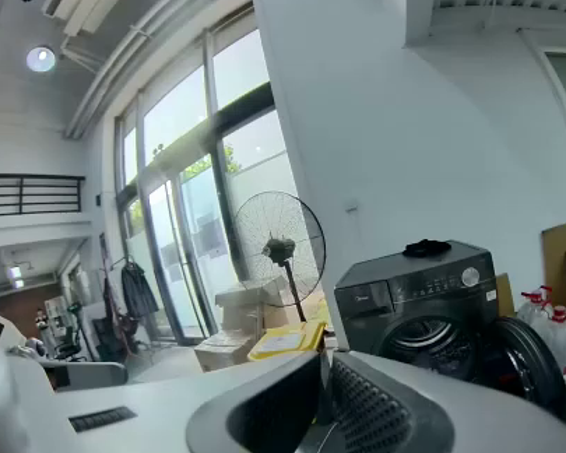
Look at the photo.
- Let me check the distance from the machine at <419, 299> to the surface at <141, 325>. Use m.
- 4.10 m
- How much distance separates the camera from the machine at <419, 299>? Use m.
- 0.60 m
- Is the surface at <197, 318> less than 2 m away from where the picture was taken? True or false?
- false
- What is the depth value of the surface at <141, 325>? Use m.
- 3.16 m
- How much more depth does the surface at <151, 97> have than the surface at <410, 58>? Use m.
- 1.96 m
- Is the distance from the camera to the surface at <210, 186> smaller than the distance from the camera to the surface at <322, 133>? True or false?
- false
